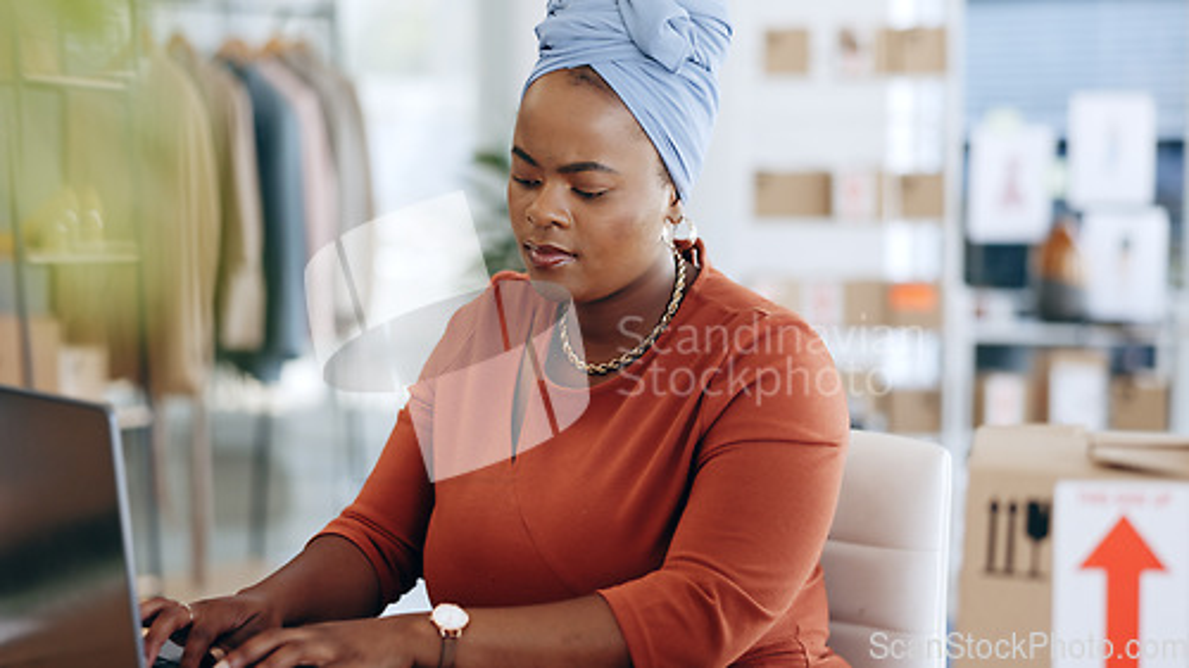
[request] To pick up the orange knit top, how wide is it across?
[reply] Roughly 0.53m.
